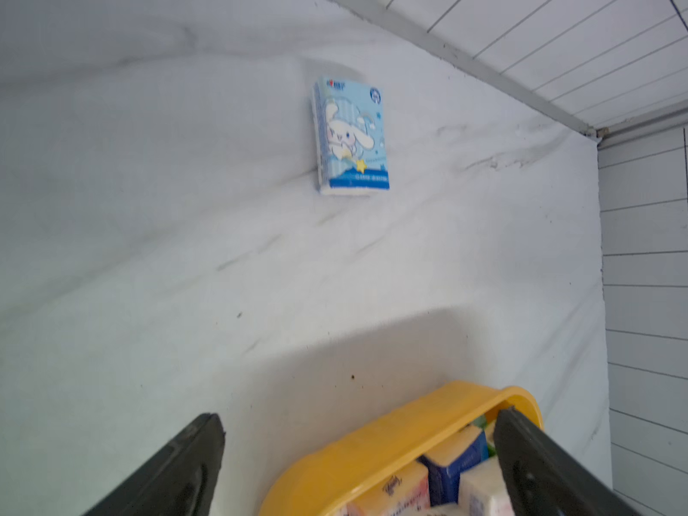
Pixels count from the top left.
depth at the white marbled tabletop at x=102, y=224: 5.9 in.
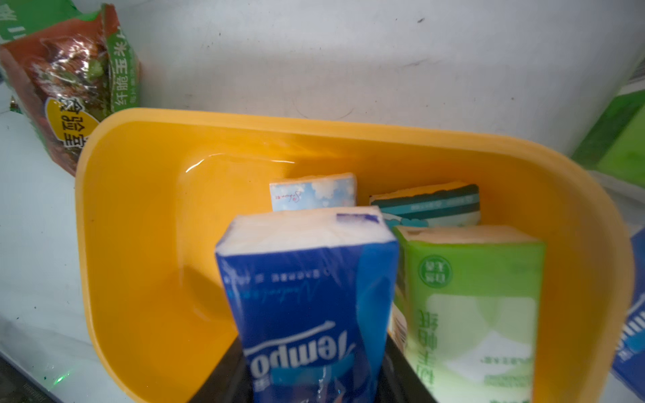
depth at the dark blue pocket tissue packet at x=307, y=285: 2.2 in.
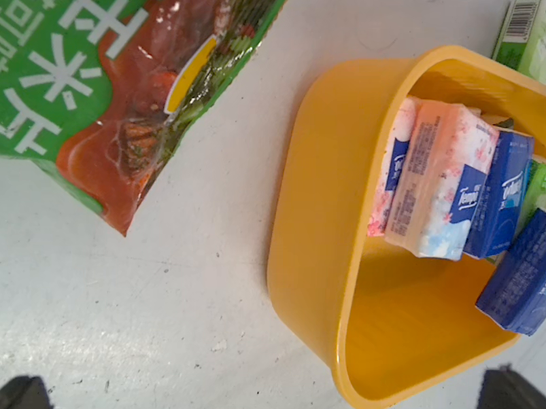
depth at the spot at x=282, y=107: 9.0 in.
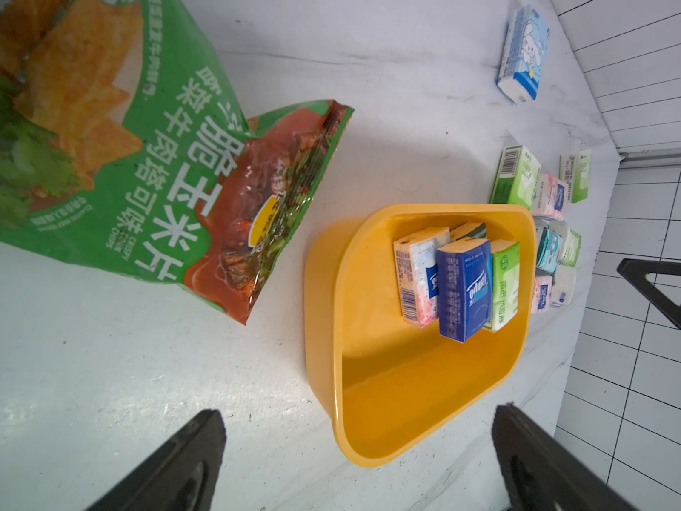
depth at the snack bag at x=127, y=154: 4.3 in.
